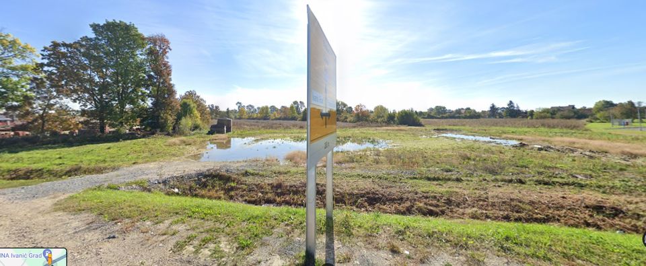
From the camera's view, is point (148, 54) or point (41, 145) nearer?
point (41, 145)

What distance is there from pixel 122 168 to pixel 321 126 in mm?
13013

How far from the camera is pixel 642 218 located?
5375mm

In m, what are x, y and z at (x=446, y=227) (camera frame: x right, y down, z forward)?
(2.38, 1.83, 4.27)

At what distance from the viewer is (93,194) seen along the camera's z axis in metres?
6.54

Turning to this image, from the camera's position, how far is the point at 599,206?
5.98 m

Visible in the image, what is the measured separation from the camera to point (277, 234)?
4051 mm

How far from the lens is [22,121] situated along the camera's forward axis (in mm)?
20375

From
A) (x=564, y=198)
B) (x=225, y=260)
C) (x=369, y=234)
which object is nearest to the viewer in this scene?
(x=225, y=260)

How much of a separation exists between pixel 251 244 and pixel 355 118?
6872 centimetres

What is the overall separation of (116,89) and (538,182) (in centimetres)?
3643

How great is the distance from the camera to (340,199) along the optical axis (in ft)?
22.8

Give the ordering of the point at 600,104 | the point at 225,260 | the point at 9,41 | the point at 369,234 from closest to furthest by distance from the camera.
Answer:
1. the point at 225,260
2. the point at 369,234
3. the point at 9,41
4. the point at 600,104

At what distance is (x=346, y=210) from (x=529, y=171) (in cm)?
958

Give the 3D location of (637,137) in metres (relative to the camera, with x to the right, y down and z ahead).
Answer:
(32.14, 0.48, 22.62)

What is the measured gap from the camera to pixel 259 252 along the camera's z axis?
11.2 feet

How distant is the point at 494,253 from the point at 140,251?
5426 mm

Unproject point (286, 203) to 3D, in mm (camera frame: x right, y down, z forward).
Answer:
(-1159, 2212, 7000)

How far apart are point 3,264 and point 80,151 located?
19.2 m

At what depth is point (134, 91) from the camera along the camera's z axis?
27.1 meters

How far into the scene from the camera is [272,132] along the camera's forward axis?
37.2 metres

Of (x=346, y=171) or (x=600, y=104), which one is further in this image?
(x=600, y=104)
